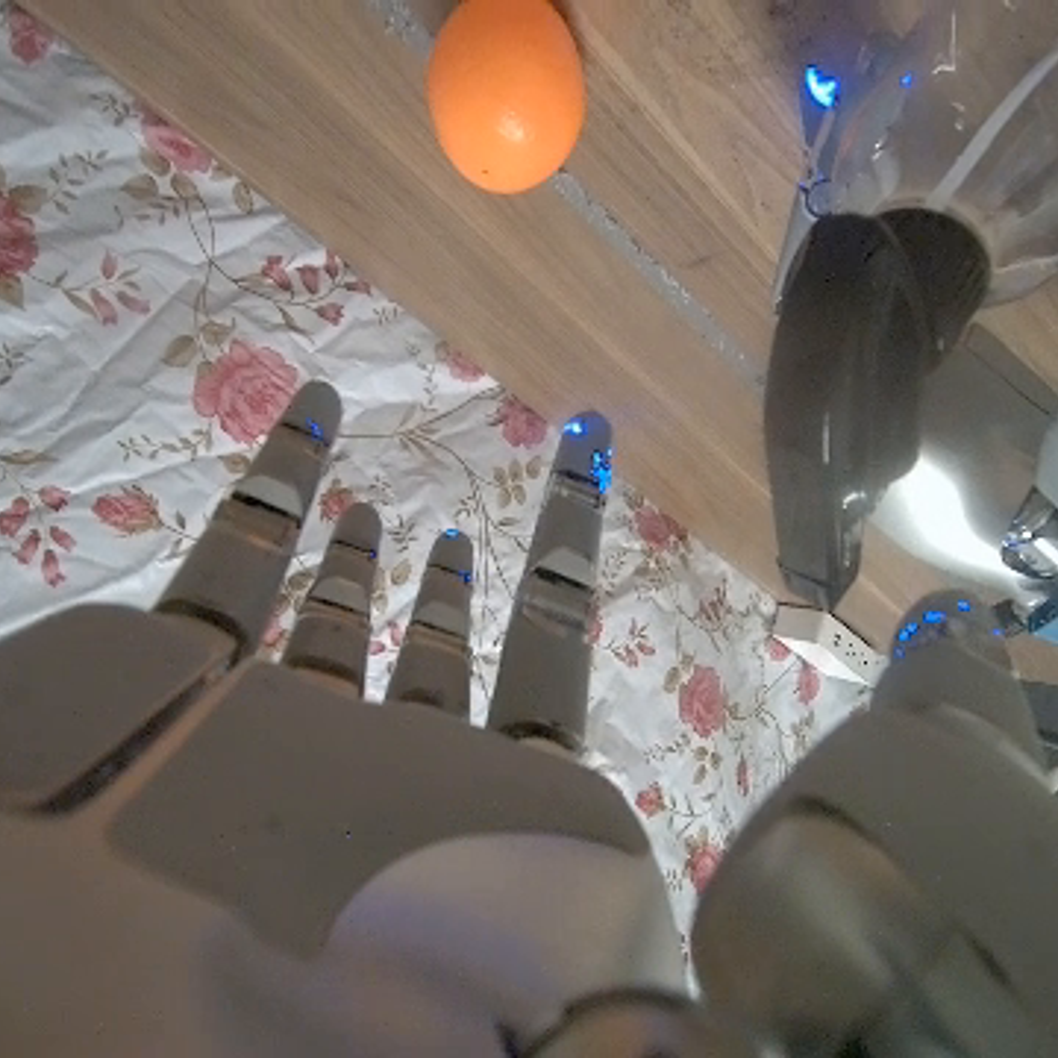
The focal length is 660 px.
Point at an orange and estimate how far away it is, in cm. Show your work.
Position in the image: (504, 63)
Edge pixels: (430, 96), (583, 96)
Size in pixels = 583 - 430 = 153 px
Real size ~ 6.8 cm
Distance = focal length * real size / size in pixels = 660 * 6.8 / 153 = 29.3 cm
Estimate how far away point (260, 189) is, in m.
0.533
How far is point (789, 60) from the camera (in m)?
0.280
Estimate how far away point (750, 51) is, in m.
0.283
